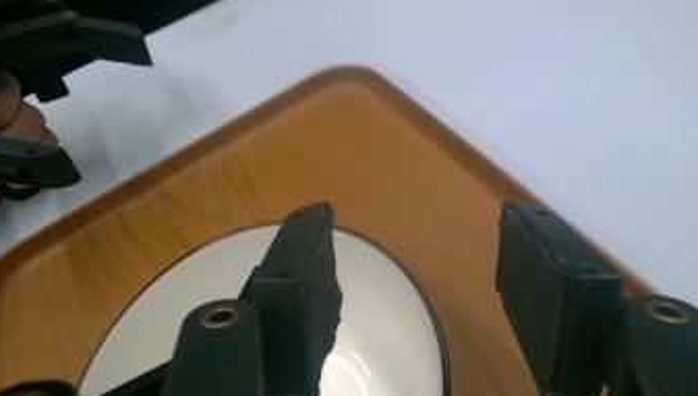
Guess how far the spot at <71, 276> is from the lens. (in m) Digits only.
0.263
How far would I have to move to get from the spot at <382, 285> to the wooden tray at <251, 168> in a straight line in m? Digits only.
0.160
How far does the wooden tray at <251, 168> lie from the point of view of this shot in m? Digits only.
0.281
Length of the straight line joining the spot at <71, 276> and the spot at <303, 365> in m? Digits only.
0.241
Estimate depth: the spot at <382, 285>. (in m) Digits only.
0.145
